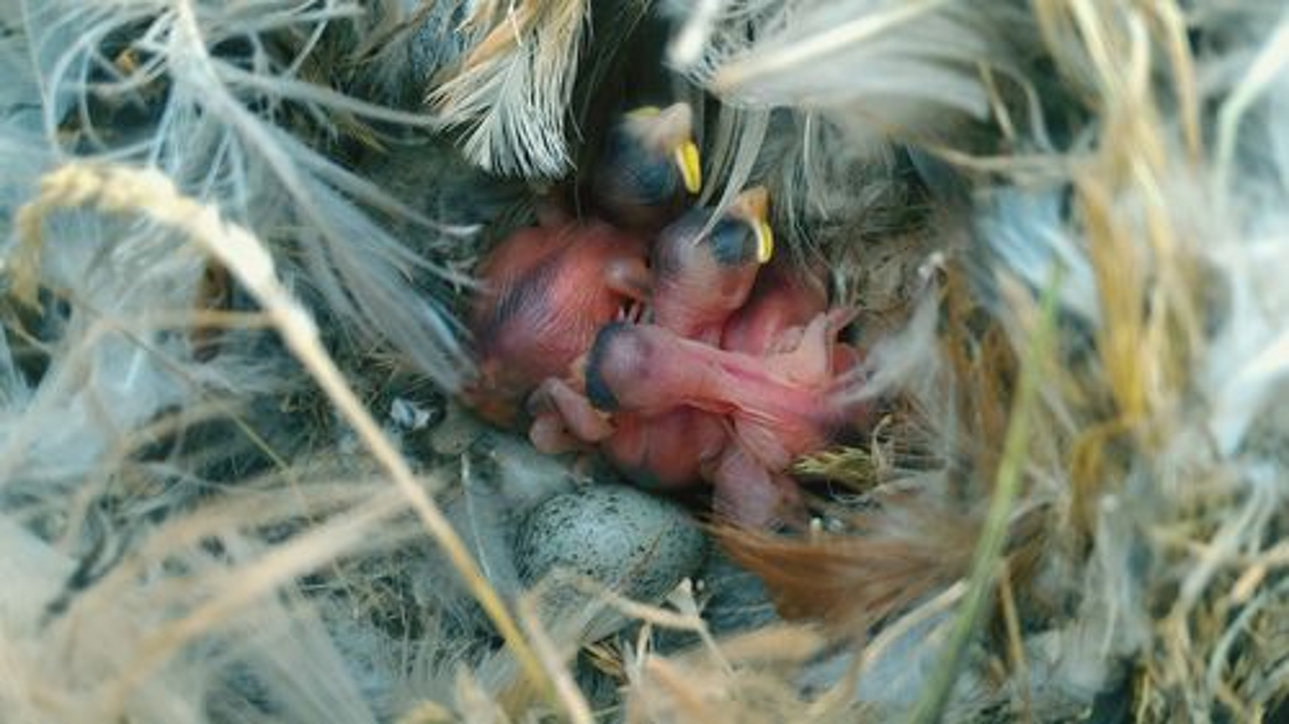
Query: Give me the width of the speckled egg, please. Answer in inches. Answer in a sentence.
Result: A grasp on the speckled egg requires a jaw opening of about 0.6 inches.
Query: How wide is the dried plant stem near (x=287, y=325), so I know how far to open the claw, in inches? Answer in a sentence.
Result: In reality, the dried plant stem near (x=287, y=325) is 0.1 inches wide.
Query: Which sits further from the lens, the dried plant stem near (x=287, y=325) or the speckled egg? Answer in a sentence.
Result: For the speckled egg versus the dried plant stem near (x=287, y=325), the deeper object is the speckled egg.
